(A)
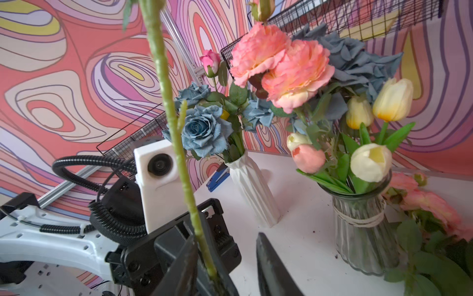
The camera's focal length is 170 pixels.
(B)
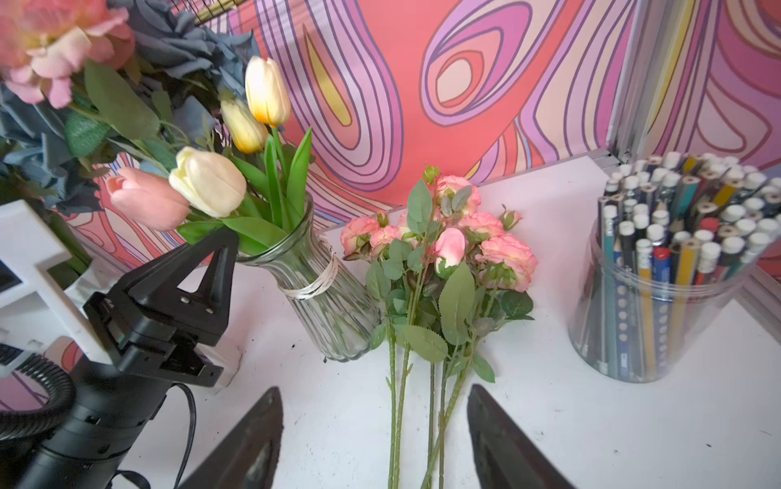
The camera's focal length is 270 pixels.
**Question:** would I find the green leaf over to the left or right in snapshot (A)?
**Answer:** right

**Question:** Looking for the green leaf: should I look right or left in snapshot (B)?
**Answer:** left

